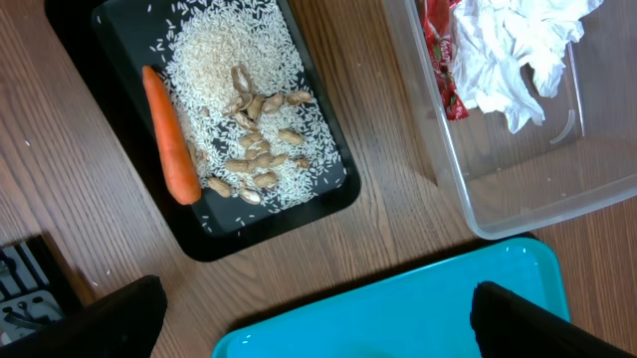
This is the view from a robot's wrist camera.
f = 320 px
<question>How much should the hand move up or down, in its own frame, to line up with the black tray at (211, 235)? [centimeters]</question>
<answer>down 13.7</answer>
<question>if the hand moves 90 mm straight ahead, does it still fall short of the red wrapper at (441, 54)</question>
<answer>Yes</answer>
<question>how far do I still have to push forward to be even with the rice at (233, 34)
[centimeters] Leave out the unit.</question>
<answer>25.5</answer>
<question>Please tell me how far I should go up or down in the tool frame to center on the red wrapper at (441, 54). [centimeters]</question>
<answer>up 4.8</answer>
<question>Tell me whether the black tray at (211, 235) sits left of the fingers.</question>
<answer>Yes</answer>
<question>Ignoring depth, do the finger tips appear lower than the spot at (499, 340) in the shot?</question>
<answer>No</answer>
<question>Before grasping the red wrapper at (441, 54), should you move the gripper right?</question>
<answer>Yes</answer>
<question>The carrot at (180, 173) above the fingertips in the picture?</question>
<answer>Yes</answer>
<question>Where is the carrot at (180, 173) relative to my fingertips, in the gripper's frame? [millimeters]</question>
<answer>left 133; down 58; forward 209</answer>
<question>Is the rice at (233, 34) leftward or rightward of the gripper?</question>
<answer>left</answer>
